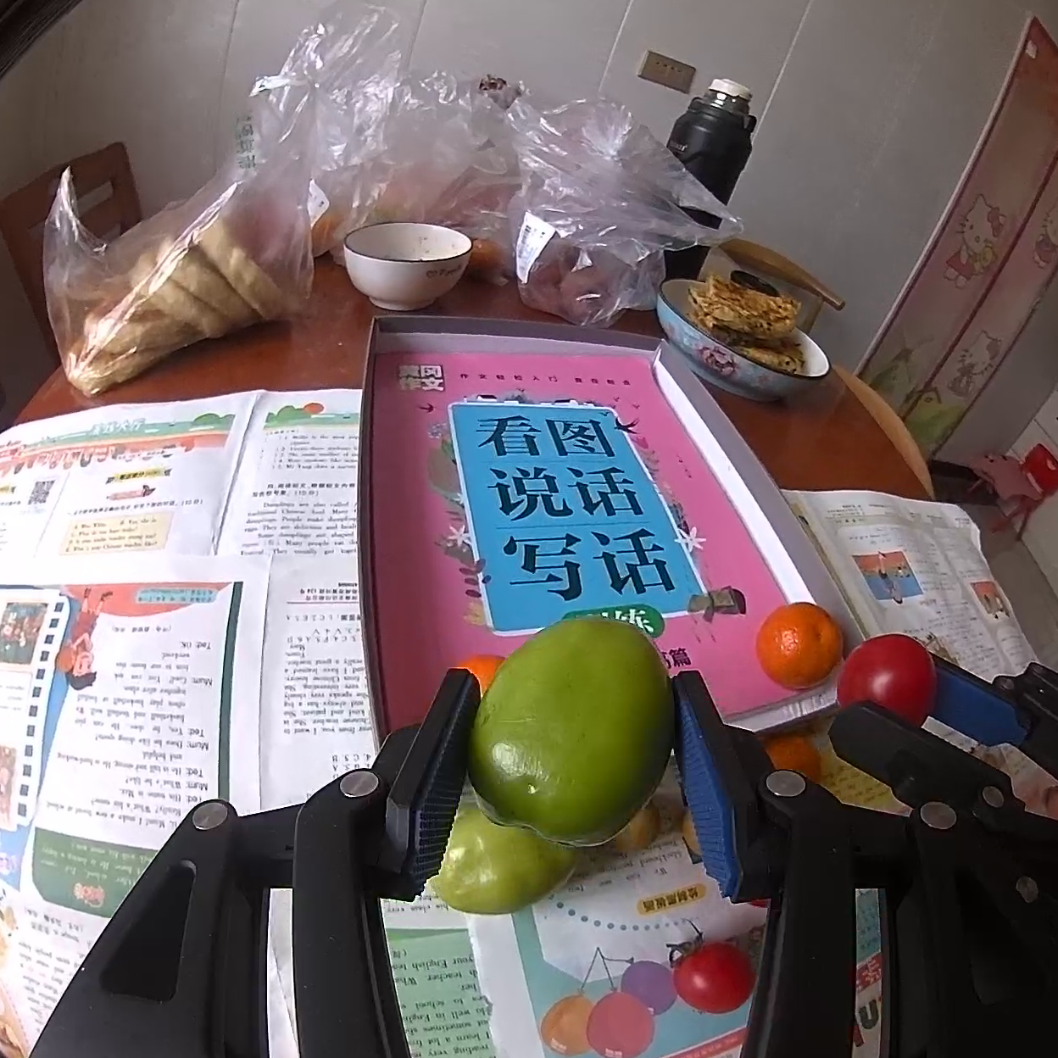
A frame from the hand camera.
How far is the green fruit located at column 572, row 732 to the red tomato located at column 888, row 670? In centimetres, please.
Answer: about 8.8 centimetres
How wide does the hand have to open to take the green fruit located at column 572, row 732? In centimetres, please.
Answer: about 4.0 centimetres
